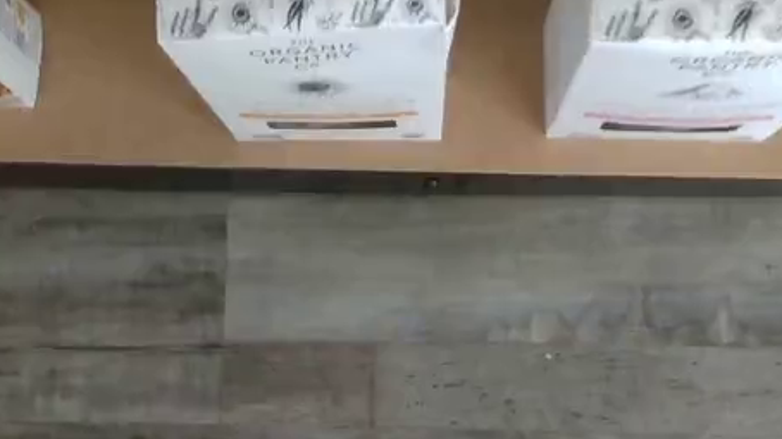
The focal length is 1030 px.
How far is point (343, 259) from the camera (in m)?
0.664
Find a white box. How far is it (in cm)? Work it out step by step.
Position in the image: (310, 6)
Edge pixels: (160, 20), (457, 12)
Size in the image = √((457 - 160)² + (20 - 12)²) = 297 px
Actual size ≈ 12.2 cm
Distance from the camera = focal length × actual size / size in the image = 1030 × 12.2 / 297 = 42.3 cm
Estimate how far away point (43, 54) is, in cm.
61.8
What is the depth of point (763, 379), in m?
0.632
